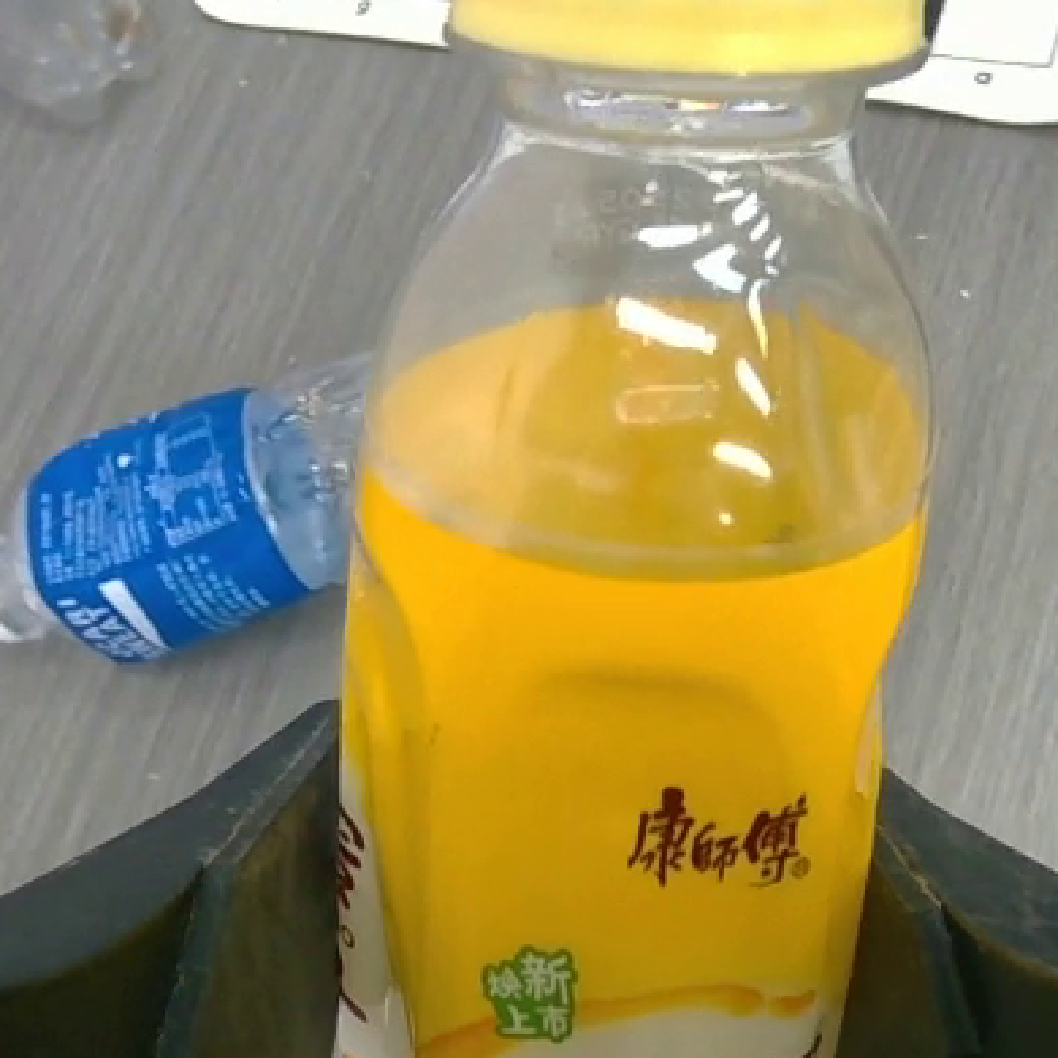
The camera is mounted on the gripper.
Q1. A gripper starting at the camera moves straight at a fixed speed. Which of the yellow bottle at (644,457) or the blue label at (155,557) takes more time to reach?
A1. the blue label

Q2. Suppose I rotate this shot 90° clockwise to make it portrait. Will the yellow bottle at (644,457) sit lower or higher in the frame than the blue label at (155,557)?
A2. lower

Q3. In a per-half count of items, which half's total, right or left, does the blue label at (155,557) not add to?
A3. right

